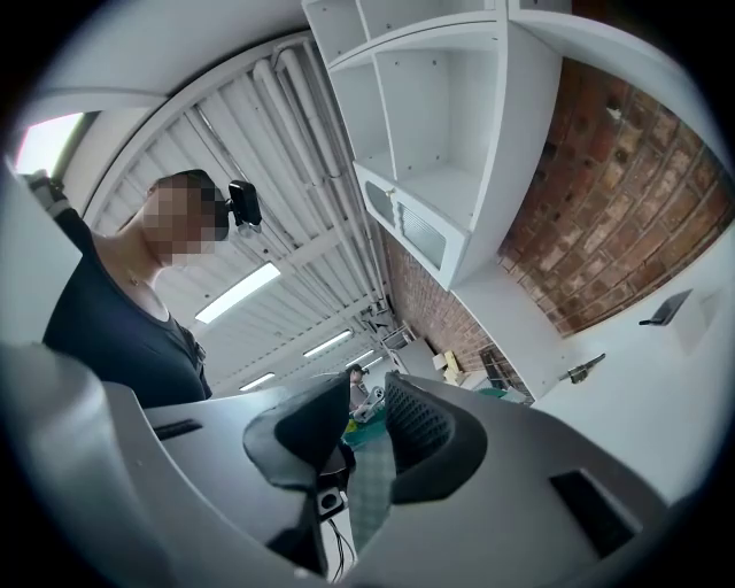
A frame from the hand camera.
The estimated depth of the surface at (288, 199) from the camera is 1.57m.
Between the surface at (476, 341) and the surface at (277, 377), the distance is 5.06m.
The surface at (476, 341) is at a depth of 1.25m.
The straight-line distance between the surface at (299, 163) and the surface at (340, 179) is 0.49m.
